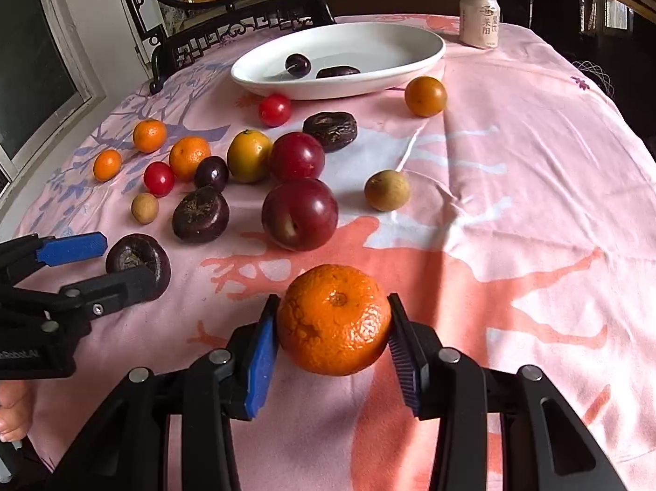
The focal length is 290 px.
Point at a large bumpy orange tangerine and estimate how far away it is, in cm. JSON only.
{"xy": [335, 319], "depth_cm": 9.3}
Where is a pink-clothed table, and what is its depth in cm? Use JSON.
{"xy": [550, 205], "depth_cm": 14.8}
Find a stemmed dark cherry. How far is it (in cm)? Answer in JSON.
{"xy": [298, 65], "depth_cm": 28.8}
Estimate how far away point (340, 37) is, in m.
0.367
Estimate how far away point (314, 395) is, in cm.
11.1
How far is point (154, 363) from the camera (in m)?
0.127
